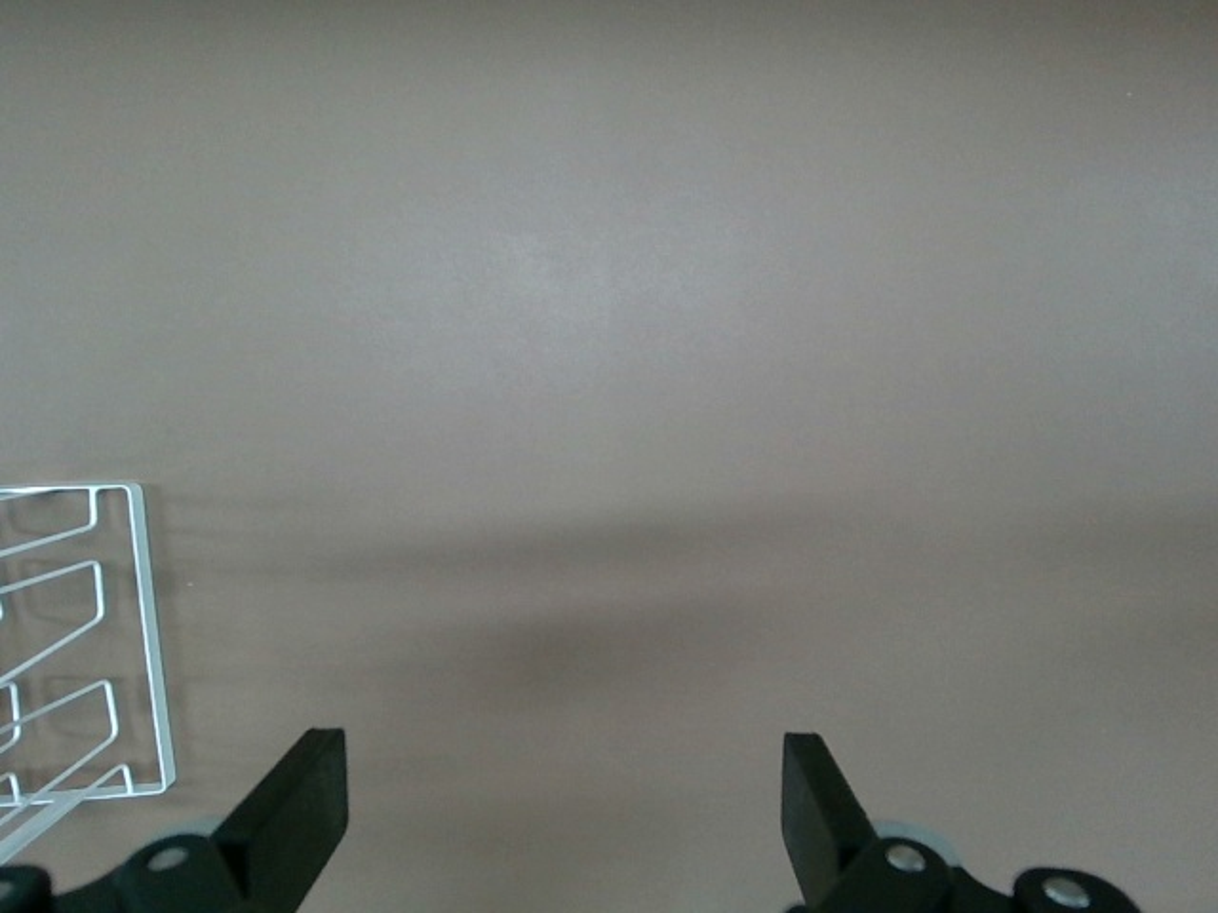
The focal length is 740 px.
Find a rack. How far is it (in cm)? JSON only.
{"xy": [88, 647], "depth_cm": 52.9}
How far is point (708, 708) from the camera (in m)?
0.556
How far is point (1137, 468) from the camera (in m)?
0.549
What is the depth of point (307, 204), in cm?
50.2
